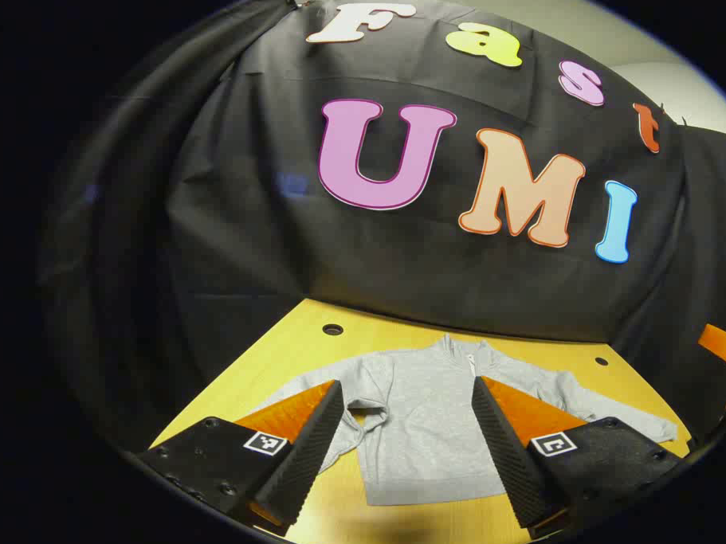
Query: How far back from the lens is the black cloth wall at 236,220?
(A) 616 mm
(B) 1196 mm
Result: A
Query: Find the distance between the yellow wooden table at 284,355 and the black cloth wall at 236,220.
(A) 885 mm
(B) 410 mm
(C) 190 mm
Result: B
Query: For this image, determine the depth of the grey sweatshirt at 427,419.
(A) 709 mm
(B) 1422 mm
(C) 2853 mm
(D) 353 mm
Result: D
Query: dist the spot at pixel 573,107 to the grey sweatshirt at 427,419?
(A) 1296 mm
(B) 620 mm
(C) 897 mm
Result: C
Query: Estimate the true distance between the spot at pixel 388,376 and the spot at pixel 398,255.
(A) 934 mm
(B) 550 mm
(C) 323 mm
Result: C
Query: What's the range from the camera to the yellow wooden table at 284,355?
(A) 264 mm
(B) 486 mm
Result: B
